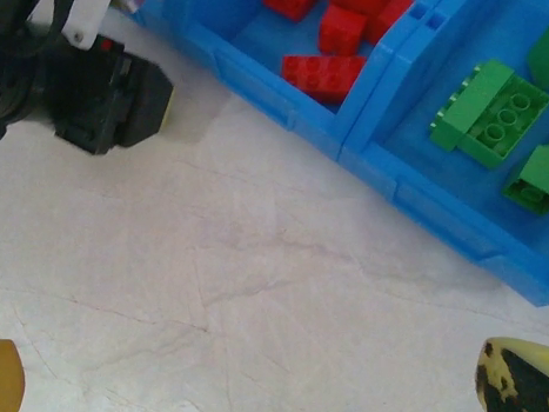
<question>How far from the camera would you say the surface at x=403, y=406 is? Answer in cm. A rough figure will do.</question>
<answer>About 30 centimetres from the camera.</answer>
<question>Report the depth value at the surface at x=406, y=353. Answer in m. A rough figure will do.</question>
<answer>0.31 metres, roughly.</answer>
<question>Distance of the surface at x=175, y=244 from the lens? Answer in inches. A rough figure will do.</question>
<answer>13 inches from the camera.</answer>
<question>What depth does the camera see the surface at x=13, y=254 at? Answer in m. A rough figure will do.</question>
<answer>The camera is 0.33 metres from the surface at x=13, y=254.</answer>
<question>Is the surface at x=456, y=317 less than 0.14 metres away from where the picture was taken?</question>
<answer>No.</answer>
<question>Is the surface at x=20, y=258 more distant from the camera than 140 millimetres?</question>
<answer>Yes.</answer>
